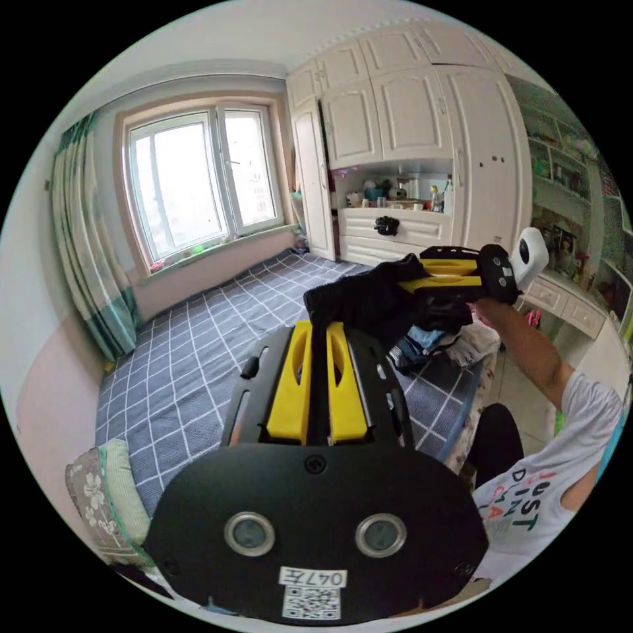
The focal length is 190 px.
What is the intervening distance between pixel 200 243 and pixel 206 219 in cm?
32.2

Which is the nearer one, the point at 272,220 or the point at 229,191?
the point at 229,191

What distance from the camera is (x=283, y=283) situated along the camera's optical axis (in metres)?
1.561

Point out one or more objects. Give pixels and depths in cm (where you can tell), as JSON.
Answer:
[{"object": "bed", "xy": [198, 342], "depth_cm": 100.0}, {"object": "black pants", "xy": [369, 301]}]

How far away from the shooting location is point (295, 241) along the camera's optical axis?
78.75 inches

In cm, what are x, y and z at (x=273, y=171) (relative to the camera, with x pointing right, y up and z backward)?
(-52.1, 167.3, -162.3)

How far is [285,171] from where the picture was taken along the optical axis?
158.0cm

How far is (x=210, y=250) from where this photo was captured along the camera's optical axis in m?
1.405

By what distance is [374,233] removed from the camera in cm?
132.4

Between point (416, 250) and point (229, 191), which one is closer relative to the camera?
point (416, 250)

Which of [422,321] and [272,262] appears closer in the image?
[422,321]

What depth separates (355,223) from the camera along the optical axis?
1412 millimetres

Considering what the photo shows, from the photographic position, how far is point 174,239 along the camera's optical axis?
139.7 cm

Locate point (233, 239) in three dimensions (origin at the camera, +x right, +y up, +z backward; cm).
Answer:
(-85.5, 81.4, -161.3)

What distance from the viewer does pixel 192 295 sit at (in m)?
1.462

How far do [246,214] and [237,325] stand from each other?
132.6 centimetres

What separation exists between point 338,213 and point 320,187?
288mm

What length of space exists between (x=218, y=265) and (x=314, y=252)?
99.2 cm
